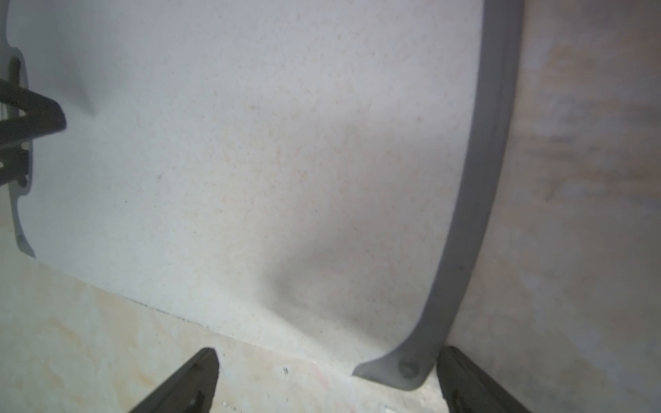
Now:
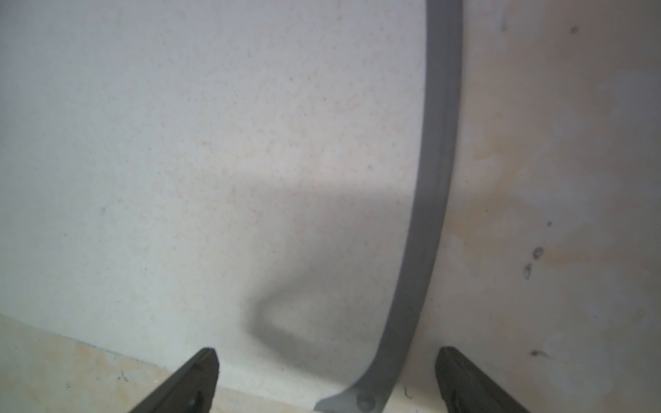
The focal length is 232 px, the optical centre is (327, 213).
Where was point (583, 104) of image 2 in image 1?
out of view
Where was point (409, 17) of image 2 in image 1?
out of view
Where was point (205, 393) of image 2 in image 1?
on the gripper
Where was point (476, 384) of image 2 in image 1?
on the gripper
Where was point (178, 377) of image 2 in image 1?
on the gripper
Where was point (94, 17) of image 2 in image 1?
out of view
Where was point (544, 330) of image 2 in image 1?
out of view
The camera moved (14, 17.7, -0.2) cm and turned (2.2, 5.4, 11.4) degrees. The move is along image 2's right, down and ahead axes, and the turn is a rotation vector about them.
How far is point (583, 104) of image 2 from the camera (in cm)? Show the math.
In image 1: out of view, so can't triangulate
Estimated depth ≈ 7.1 cm
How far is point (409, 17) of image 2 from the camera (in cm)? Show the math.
In image 1: out of view, so can't triangulate
Estimated depth ≈ 7.6 cm
